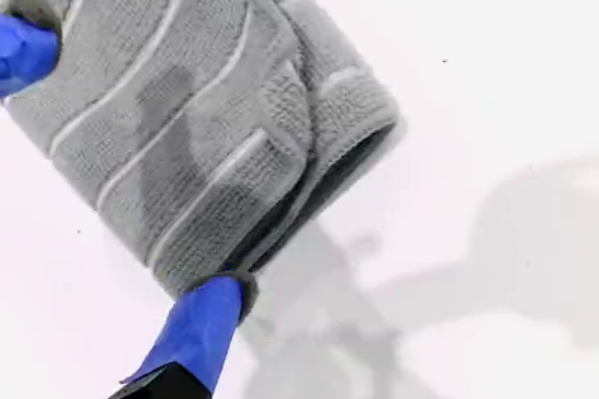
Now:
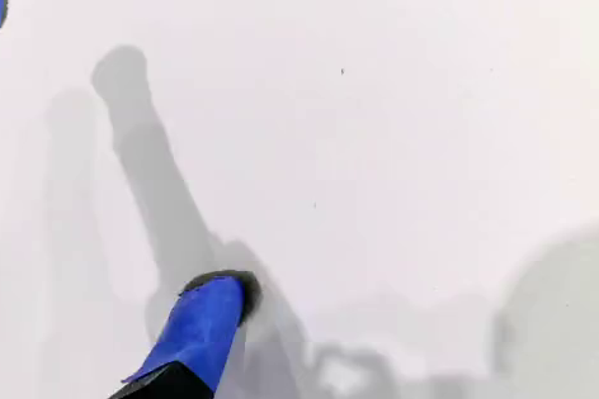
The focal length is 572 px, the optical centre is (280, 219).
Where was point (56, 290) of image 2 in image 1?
[296, 384]
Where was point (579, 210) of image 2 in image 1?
out of view
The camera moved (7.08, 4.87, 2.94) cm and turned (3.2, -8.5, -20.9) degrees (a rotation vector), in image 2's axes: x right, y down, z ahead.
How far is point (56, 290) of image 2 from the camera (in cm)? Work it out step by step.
Same point in image 1: (296, 384)
Lens distortion: small
Without the rotation = (296, 384) rotated by (-3.2, 8.5, 20.9) degrees = (313, 430)
Shift in x = 313 - 56 = 257 px
Pixels from centre = 313 - 280 = 33 px
Depth = (focal length * move right - pixels from centre * move ahead) / shift = (572 * 7.08 - 33 * 2.94) / 257 = (4049.76 - 97.02) / 257 = 3952.74 / 257 = 15.4 cm
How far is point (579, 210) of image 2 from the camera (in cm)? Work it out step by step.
Same point in image 1: out of view, so can't triangulate
Depth by eye ≈ 9.5 cm
